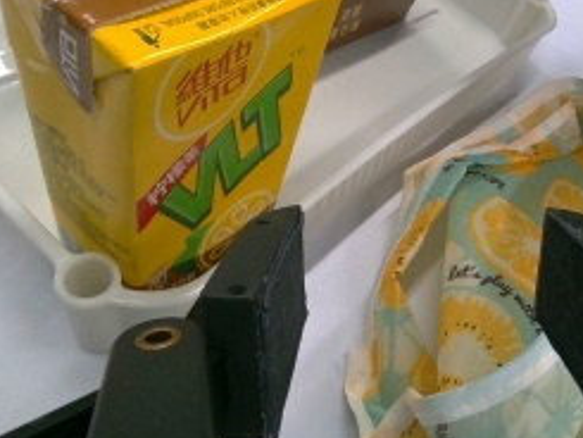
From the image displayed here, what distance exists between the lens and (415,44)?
316 millimetres

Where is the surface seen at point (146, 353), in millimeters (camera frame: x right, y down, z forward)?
(-18, 18, 70)

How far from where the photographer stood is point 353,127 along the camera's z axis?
10.36 inches

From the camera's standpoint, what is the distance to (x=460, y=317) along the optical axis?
0.15m

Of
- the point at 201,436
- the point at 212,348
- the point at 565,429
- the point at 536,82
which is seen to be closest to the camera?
the point at 201,436

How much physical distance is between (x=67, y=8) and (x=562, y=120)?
0.22 m

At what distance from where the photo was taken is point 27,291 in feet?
0.62

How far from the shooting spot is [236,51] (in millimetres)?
120

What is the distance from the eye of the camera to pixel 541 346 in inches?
4.96

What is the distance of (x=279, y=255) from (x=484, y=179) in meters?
0.14

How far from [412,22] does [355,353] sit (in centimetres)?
23.1

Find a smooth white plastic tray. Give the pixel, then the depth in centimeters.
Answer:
(408,63), 30.4 centimeters

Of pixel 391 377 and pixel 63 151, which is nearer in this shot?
pixel 63 151

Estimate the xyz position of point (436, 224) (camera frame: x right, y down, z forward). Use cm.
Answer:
(5.7, 0.2, 19.7)

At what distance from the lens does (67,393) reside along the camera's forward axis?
171 millimetres

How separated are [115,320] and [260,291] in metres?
0.10

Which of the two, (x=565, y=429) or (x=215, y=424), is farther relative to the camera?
(x=565, y=429)

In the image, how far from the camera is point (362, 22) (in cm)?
29.2
